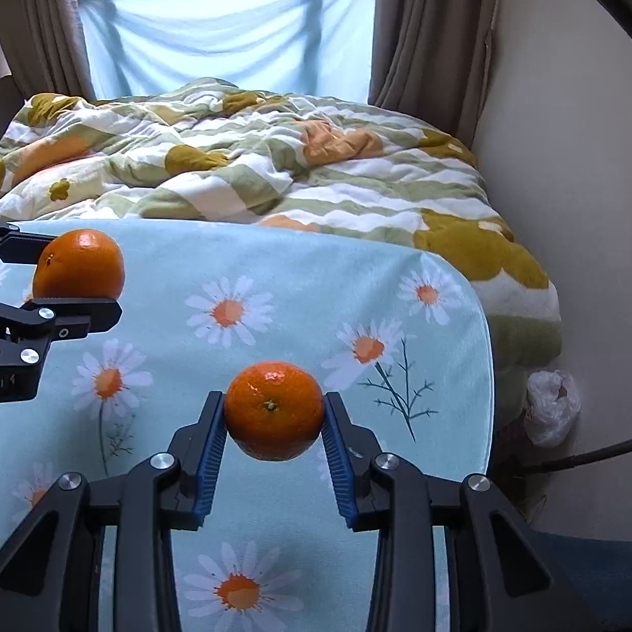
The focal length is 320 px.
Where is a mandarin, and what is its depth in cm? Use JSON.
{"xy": [275, 408], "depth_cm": 9.8}
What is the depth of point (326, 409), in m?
0.104
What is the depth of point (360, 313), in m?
0.216
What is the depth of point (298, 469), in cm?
16.2
